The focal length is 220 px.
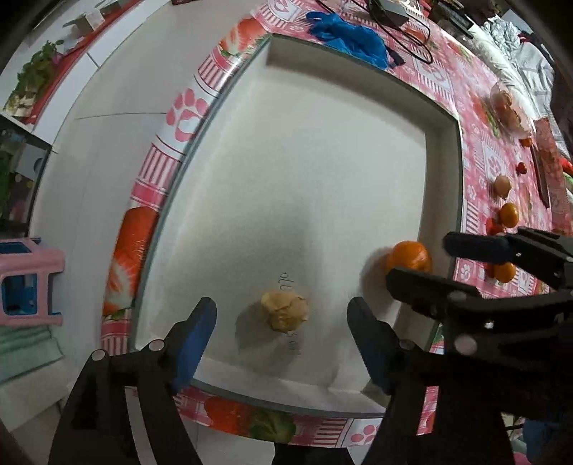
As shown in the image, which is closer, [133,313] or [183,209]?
[133,313]

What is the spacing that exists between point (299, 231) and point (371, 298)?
0.076m

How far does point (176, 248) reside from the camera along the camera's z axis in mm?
148

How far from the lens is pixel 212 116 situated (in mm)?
127

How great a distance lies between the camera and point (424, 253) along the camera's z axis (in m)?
0.135

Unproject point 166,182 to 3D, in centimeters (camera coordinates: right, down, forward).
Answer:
(-8.5, -4.5, 14.2)

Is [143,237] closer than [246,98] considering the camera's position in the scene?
Yes

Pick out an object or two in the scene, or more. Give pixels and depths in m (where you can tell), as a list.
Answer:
- pink stool (25, 282)
- wide white tray (322, 150): 0.163 m
- orange (409, 257): 0.136 m
- tan wrinkled fruit (284, 310): 0.125 m

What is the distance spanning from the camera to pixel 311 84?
0.168 metres

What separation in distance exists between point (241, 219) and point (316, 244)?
5.6 cm

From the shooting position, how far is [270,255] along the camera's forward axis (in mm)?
154

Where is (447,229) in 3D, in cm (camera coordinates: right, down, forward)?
(14.2, -1.2, 14.8)

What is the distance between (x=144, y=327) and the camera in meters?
0.124

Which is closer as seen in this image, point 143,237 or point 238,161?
point 143,237

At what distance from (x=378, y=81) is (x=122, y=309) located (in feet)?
0.967

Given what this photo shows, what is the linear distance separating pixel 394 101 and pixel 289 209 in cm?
16.4

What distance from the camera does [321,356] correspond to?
0.151 metres

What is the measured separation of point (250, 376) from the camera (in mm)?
143
